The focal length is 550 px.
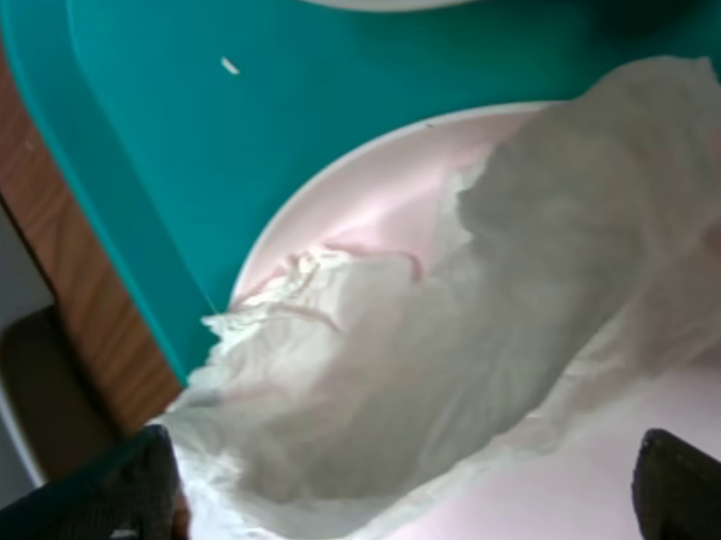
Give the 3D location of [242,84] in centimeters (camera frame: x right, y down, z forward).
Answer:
(-3.2, -5.2, 15.5)

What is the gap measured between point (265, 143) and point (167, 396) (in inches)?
4.81

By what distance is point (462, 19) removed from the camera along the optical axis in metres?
0.116

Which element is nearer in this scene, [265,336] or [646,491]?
[646,491]

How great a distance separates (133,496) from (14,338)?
193 mm

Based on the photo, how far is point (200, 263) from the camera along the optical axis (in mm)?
187

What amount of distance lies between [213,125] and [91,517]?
0.118 meters

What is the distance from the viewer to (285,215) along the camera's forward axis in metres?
0.131

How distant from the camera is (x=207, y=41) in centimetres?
15.8

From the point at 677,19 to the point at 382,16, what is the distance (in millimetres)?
63

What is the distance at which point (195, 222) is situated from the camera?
0.598 feet

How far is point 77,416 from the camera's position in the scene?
253 millimetres

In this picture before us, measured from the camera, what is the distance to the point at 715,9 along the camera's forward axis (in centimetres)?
9.2

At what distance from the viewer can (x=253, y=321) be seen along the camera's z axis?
143mm

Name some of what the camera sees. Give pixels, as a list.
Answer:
- napkin (510,319)

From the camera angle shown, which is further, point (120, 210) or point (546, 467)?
point (120, 210)

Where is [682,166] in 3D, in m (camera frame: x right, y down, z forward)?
(0.049, -0.016, 0.079)

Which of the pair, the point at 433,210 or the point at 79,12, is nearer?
the point at 433,210
